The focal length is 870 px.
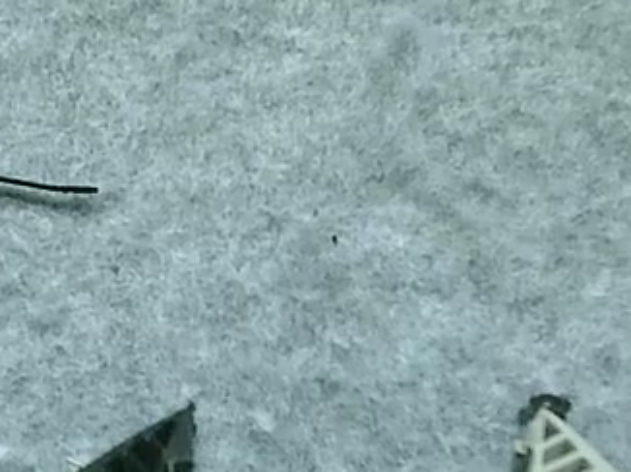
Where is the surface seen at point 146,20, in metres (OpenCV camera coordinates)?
(-0.035, -0.044, 0.182)

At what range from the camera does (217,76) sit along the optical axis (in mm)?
178

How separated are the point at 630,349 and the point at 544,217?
1.12 inches

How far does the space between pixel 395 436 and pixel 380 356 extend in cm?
1.5

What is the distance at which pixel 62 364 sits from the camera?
0.551ft

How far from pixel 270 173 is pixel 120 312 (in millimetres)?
40

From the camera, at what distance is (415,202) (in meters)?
0.17

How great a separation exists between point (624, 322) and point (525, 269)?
20 mm

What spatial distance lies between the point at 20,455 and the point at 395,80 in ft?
0.34

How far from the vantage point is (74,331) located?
0.555 ft

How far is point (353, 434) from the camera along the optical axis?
16.3cm

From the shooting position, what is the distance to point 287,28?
0.590ft

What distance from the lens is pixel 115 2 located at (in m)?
0.18

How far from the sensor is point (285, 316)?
168 millimetres

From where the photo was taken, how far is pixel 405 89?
0.578 feet

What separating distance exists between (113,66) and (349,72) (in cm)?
4.8

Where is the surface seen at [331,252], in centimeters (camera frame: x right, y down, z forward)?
(0.3, 0.3, 17.0)

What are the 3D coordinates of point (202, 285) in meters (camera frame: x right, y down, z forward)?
(-0.022, 0.010, 0.170)
